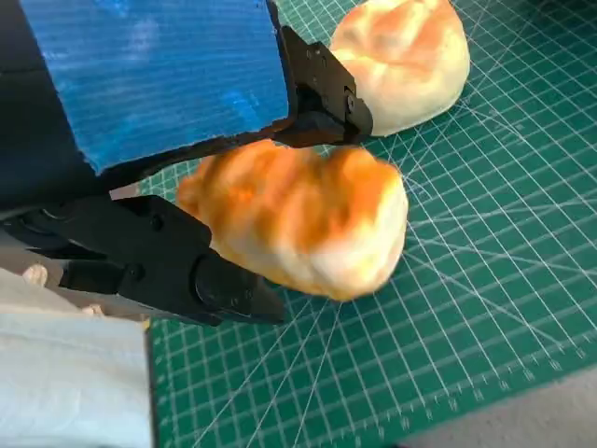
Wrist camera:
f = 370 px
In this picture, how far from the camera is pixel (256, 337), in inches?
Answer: 6.8 inches
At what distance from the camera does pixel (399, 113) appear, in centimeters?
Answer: 18.3 centimeters
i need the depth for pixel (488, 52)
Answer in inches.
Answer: 8.1 inches
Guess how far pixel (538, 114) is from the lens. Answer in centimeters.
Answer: 17.9 centimeters
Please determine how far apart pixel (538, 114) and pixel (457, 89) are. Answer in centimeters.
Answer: 4.1 centimeters
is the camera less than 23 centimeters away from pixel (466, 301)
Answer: Yes
